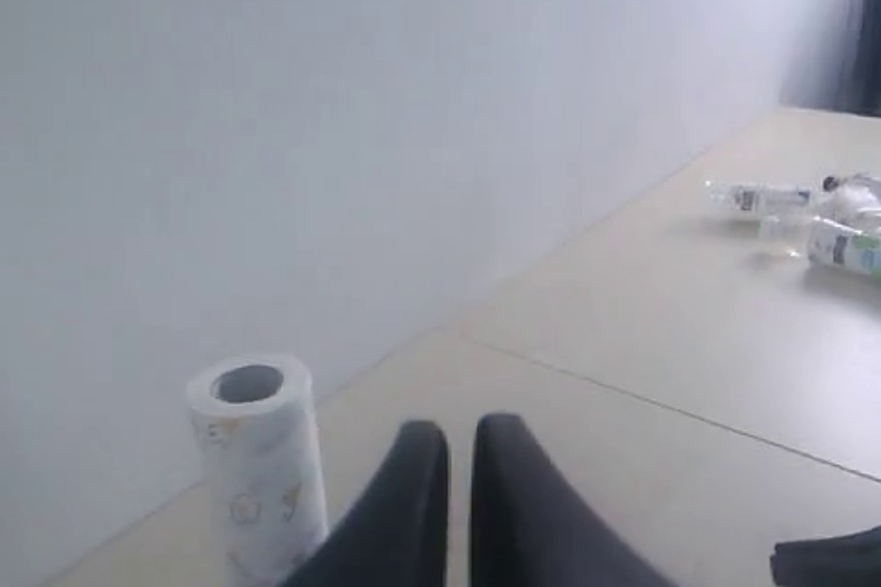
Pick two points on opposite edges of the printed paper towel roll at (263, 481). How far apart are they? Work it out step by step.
Physical size: about 7.1 cm
Opposite edges: (214, 491), (320, 471)
Size in pixels = sqrt((320 - 214)^2 + (491 - 471)^2) = 108 px
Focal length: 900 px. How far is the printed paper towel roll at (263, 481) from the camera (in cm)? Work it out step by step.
Distance = focal length * physical size / size in pixels = 900 * 7.1 / 108 = 59.2 cm
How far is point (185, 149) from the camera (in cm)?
75.8
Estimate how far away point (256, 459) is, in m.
0.58
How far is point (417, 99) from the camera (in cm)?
98.0
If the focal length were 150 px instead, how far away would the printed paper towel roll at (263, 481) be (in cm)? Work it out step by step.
Distance = focal length * physical size / size in pixels = 150 * 7.1 / 108 = 9.9 cm
